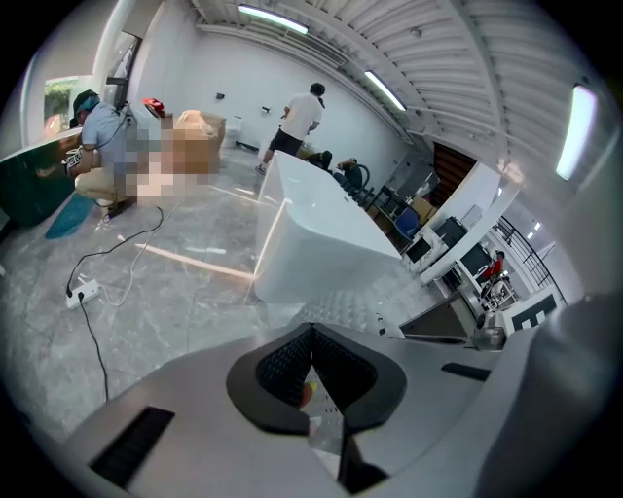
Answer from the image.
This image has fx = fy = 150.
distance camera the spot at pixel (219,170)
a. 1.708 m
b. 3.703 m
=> a
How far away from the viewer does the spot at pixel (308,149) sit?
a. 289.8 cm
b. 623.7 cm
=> a
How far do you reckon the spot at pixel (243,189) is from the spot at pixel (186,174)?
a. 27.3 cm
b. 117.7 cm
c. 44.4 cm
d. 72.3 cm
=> d
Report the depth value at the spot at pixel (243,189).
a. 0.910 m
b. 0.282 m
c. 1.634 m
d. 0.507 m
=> c
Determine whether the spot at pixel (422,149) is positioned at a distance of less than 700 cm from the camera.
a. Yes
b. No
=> a
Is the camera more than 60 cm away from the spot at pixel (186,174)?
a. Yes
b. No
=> a
